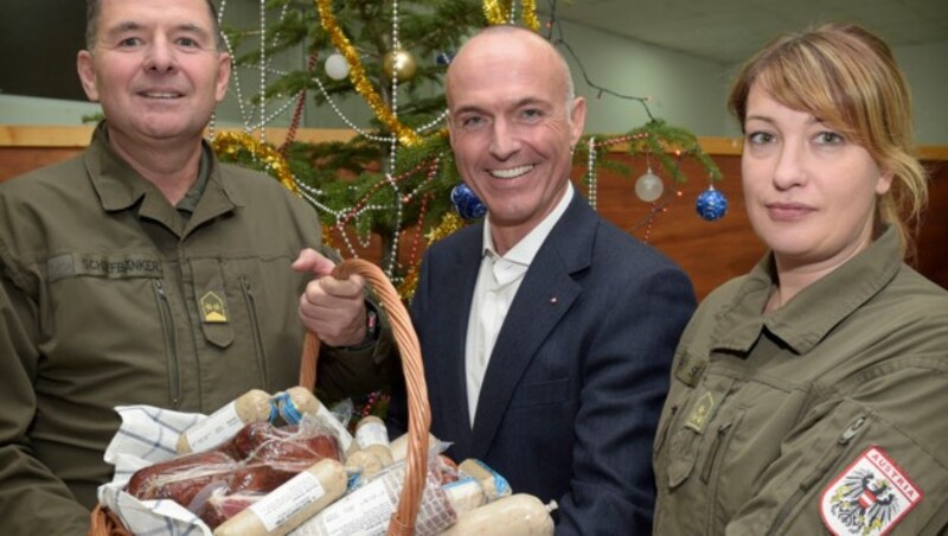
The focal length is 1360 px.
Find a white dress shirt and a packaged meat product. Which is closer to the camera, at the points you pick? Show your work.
White dress shirt: at (498, 295), depth ≈ 226.0 cm
Packaged meat product: at (228, 421), depth ≈ 197.8 cm
Depths: 197.8 < 226.0
Closer to the camera: packaged meat product
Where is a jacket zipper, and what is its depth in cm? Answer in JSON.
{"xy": [168, 342], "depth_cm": 216.5}
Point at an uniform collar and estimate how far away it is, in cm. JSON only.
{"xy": [807, 302], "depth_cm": 187.1}
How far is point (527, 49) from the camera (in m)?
2.210
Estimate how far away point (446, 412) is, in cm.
220.5
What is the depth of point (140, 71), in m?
2.197
